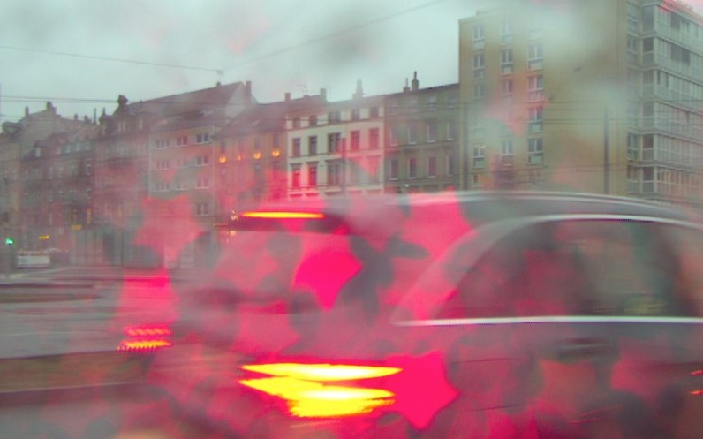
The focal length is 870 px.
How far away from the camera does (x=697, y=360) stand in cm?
369

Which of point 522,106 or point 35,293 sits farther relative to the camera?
point 522,106

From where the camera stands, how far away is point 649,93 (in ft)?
257

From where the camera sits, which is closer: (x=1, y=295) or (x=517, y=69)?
(x=1, y=295)

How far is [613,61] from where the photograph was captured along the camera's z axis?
75.9 m

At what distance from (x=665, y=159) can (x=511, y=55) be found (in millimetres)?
16195

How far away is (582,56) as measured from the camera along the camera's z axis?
77339 millimetres

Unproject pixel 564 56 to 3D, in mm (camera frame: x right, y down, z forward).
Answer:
(18373, -13614, 78497)

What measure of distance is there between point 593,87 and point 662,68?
326 inches

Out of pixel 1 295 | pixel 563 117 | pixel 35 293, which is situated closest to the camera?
pixel 1 295

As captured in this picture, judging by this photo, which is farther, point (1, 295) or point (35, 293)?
point (35, 293)

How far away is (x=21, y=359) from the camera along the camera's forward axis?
27.6ft

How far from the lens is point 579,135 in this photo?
77.4 meters

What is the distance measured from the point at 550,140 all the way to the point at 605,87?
6372 mm

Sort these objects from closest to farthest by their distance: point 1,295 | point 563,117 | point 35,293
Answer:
point 1,295 → point 35,293 → point 563,117

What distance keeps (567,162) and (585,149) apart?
6.31 feet

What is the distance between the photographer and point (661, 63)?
264 feet

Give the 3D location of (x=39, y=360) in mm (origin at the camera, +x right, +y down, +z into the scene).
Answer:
(-3356, 1454, 9020)

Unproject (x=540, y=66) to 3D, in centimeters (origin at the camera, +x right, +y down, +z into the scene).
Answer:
(1666, -1317, 8019)

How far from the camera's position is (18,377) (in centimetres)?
761

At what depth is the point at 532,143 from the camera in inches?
3163

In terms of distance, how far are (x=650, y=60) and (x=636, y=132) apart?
6.01 meters

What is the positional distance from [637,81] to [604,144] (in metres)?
7.29
